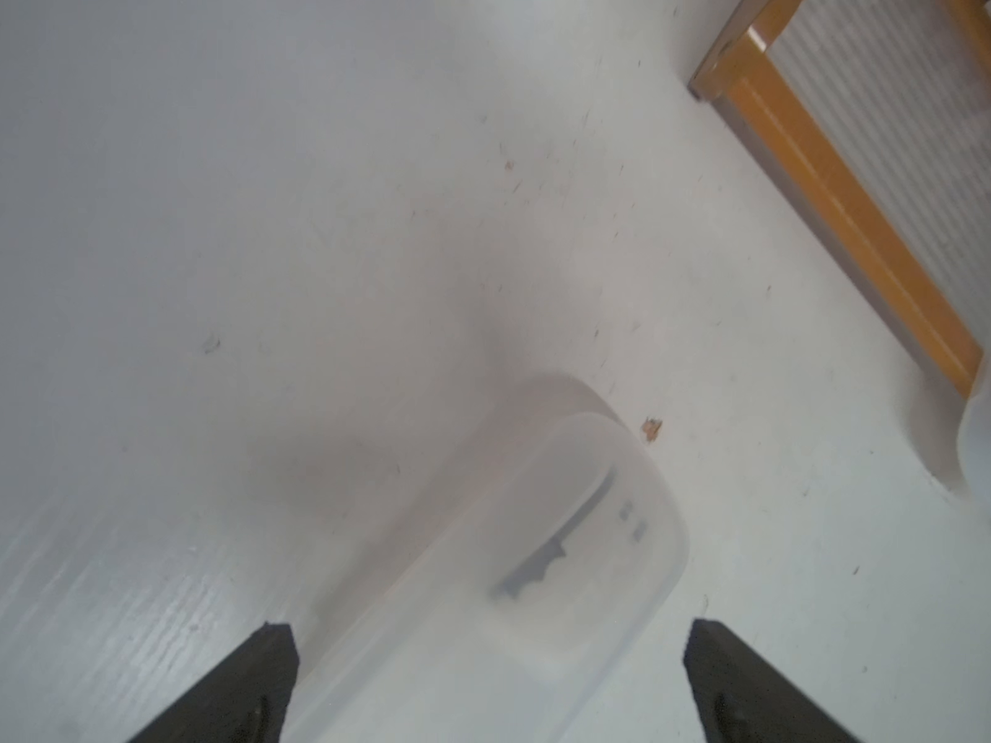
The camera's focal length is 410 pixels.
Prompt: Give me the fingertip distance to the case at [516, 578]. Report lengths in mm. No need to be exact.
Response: around 64mm

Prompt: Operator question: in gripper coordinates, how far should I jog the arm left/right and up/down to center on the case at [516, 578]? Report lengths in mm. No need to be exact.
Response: right by 19mm, down by 39mm

